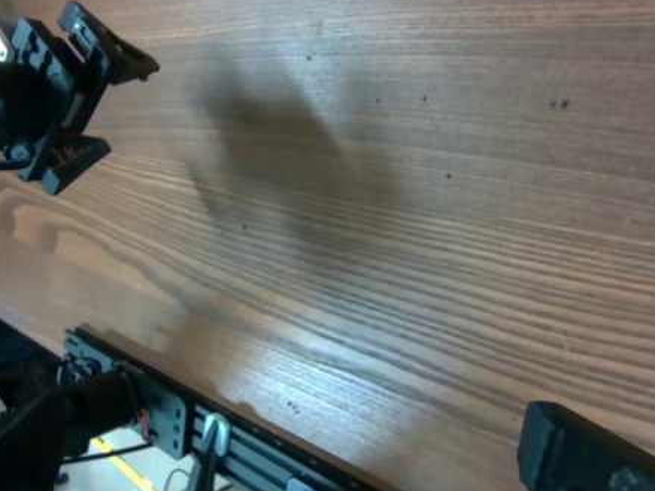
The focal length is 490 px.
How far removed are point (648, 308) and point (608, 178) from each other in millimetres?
78

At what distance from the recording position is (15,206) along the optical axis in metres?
0.688

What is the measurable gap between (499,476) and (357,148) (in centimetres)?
25.7

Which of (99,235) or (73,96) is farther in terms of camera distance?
(99,235)

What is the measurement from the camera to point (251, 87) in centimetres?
43.3

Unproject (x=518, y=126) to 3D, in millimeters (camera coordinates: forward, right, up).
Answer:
(318, 122, 77)

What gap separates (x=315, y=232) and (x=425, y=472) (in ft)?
0.672

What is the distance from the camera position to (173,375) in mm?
519

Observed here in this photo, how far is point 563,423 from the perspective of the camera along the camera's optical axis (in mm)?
88

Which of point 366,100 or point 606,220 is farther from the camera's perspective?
point 366,100

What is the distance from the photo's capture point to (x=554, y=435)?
0.089 m

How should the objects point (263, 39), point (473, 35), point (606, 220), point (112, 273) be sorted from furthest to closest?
1. point (112, 273)
2. point (263, 39)
3. point (473, 35)
4. point (606, 220)

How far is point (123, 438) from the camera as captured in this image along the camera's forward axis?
501 millimetres

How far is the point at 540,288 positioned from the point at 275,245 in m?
0.217

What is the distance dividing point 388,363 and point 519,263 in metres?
0.125

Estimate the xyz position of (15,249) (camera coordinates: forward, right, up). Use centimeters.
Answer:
(69.7, -46.9, -0.7)

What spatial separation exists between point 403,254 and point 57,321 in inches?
20.62

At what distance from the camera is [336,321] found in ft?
1.319

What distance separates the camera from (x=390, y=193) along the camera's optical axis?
0.368m

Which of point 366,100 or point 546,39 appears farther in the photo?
point 366,100

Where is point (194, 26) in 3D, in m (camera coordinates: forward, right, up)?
(0.466, -0.130, 0.215)

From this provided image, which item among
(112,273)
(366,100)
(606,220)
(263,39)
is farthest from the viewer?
(112,273)

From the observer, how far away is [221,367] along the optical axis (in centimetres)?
47.8
